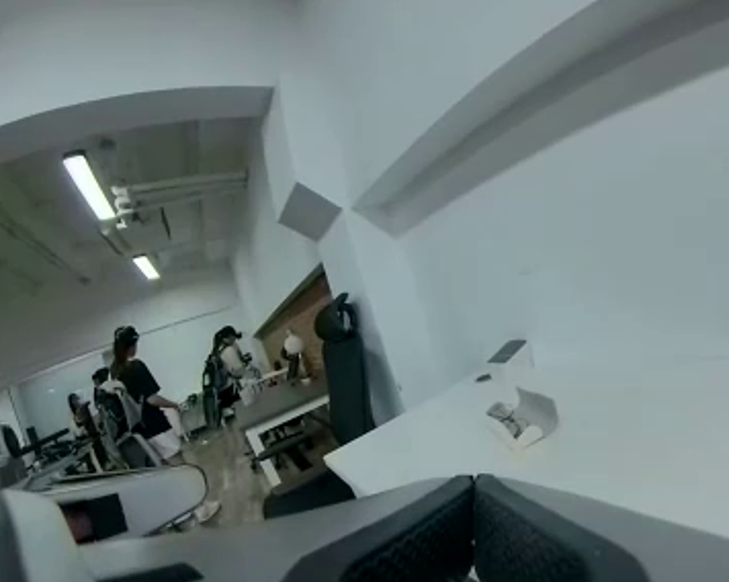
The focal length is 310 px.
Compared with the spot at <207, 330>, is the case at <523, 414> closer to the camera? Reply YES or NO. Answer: YES
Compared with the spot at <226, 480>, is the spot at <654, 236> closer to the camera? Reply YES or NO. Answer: YES
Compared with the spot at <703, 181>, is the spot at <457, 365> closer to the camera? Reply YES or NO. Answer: NO
